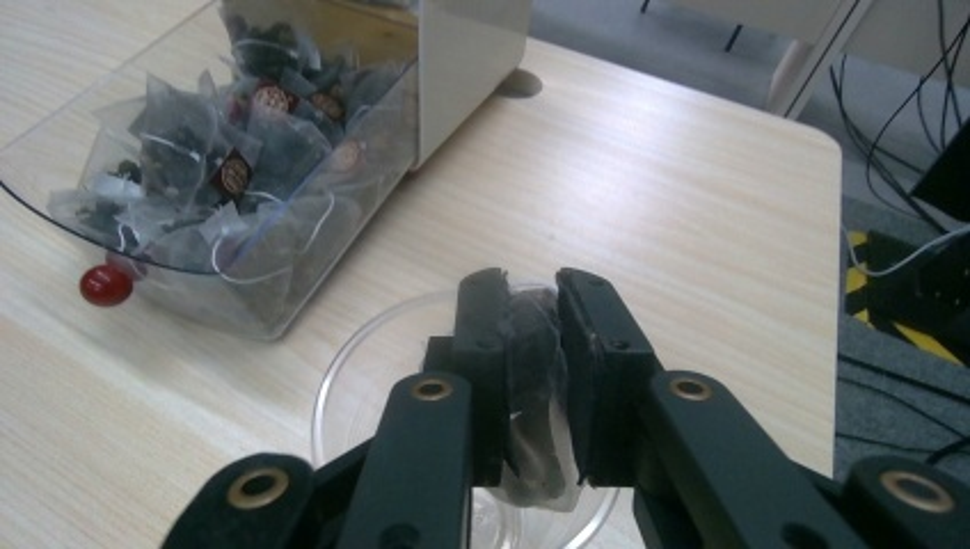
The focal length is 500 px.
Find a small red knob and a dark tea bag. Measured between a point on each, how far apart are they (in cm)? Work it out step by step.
Small red knob: pixel (108, 284), depth ~ 19.5 cm
Dark tea bag: pixel (531, 390), depth ~ 9.0 cm
Gap in the image plane ~ 15.8 cm
Depth gap = 19.5 - 9.0 = 10.5 cm
Distance = sqrt(gap in the image plane**2 + depth gap**2) = sqrt(15.8**2 + 10.5**2) = 19.0 cm
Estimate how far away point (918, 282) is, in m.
1.17
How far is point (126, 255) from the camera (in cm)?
18.9
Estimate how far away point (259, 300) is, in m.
0.20
